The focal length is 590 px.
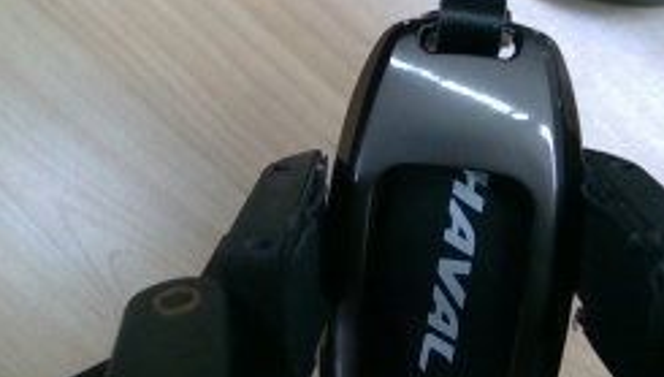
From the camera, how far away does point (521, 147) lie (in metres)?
0.078

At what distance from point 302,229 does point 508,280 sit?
0.030 meters

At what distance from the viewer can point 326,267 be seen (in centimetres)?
8.8

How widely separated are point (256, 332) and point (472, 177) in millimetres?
35

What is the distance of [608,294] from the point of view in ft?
0.251

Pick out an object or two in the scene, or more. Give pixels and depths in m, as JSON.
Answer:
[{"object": "glossy dark HAVAL key fob", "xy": [445, 245], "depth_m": 0.082}]

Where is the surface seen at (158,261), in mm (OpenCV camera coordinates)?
(-70, 30, 252)

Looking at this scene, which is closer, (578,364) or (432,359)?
(432,359)

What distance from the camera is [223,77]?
0.785 ft

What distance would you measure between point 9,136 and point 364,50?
0.150m

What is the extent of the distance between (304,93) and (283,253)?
17.1 cm

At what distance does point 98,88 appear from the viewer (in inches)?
9.73

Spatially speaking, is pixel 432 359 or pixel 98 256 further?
pixel 98 256

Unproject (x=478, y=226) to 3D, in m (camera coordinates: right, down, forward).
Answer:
(0.020, 0.005, 0.081)

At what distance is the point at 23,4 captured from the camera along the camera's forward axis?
248 mm

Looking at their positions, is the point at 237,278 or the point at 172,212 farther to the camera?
the point at 172,212

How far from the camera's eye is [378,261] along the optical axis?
0.279 feet

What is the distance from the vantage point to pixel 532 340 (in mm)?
82
